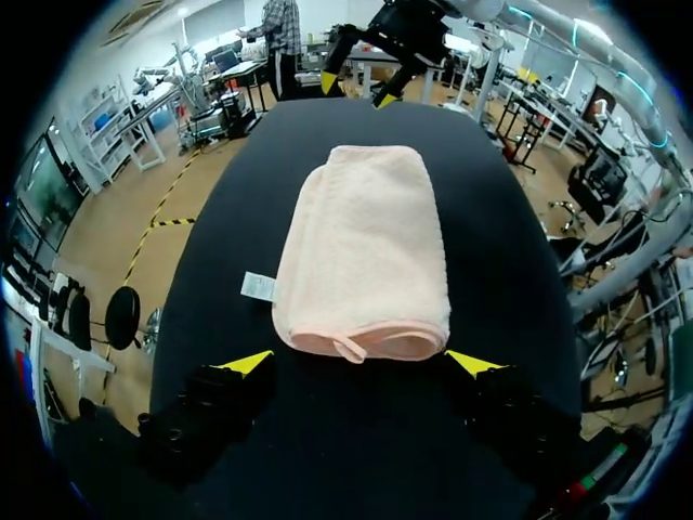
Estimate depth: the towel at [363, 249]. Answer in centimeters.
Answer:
26.7
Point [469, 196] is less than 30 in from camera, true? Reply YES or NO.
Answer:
YES.
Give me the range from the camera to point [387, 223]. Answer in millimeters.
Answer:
288
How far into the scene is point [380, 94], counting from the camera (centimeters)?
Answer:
27.3
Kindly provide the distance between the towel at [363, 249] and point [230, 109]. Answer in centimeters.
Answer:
236.8
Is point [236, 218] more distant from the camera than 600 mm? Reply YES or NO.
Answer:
NO.
